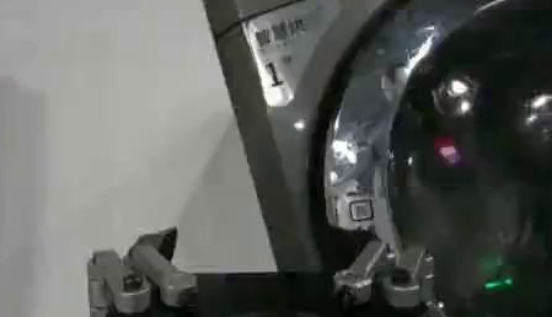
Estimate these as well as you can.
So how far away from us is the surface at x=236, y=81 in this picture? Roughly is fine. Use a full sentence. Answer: From the viewpoint of this photo, the surface at x=236, y=81 is 20 inches away.
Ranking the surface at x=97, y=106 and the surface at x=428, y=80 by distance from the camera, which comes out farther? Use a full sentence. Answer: Of the surface at x=97, y=106 and the surface at x=428, y=80, the one with the larger depth is the surface at x=97, y=106.
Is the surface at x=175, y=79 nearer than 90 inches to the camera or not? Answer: yes
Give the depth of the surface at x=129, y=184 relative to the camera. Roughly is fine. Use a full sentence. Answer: The range from the camera to the surface at x=129, y=184 is 42 inches.
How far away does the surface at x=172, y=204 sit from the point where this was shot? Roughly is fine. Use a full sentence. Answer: From the lens, the surface at x=172, y=204 is about 42 inches away.
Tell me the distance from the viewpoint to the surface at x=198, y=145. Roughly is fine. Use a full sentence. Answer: Seen from the camera, the surface at x=198, y=145 lies at a depth of 43 inches.
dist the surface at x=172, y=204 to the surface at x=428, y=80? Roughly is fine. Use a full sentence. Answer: The vector from the surface at x=172, y=204 to the surface at x=428, y=80 has a length of 30 inches.
